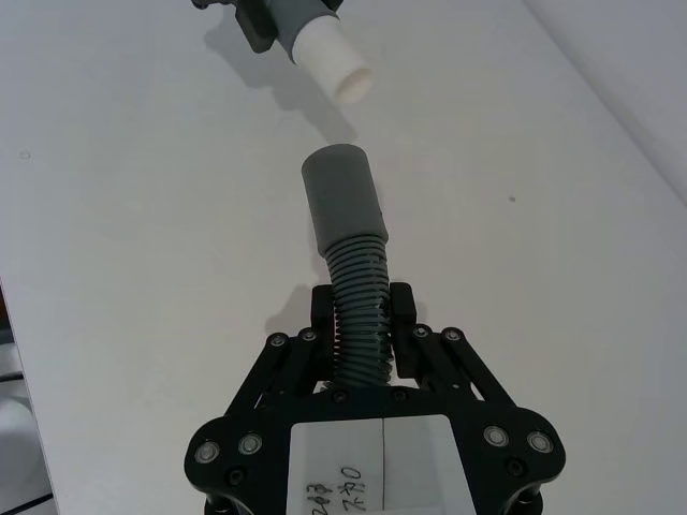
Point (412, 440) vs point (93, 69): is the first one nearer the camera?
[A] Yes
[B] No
A

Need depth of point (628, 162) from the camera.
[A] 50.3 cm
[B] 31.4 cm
B

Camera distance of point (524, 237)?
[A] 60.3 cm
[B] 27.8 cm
B

